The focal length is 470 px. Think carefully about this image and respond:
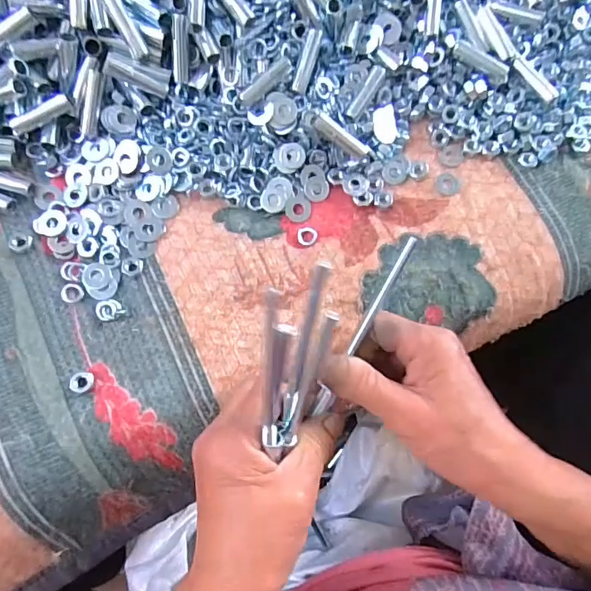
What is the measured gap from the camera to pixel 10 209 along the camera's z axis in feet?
1.054

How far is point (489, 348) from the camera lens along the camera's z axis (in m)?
0.444

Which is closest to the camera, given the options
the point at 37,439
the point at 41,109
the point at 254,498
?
the point at 254,498

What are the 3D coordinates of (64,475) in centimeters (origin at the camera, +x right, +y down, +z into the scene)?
(-14.3, 11.2, 29.3)

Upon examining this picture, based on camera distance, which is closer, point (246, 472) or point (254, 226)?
point (246, 472)

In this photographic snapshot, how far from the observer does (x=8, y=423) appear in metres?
0.291

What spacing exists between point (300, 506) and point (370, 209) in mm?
212

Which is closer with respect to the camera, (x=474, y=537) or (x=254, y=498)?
(x=254, y=498)

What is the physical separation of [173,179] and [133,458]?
7.55 inches

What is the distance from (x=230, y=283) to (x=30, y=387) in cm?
14.2

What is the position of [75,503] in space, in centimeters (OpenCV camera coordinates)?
(-14.2, 13.4, 30.4)

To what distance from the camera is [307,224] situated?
1.128 ft

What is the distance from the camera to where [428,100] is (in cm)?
35.8

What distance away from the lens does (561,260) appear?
1.140 ft

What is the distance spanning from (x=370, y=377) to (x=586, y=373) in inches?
10.55

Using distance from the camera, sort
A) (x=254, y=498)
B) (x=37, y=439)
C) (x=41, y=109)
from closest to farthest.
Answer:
(x=254, y=498), (x=37, y=439), (x=41, y=109)

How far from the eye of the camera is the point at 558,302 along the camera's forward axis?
0.365 metres

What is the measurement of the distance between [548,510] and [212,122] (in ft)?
1.033

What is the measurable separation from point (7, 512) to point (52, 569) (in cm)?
6.5

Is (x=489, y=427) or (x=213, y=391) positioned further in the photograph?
(x=213, y=391)

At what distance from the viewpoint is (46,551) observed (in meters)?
0.313

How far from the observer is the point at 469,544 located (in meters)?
0.330

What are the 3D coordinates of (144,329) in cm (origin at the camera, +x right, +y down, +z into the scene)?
(-10.1, 2.2, 31.6)
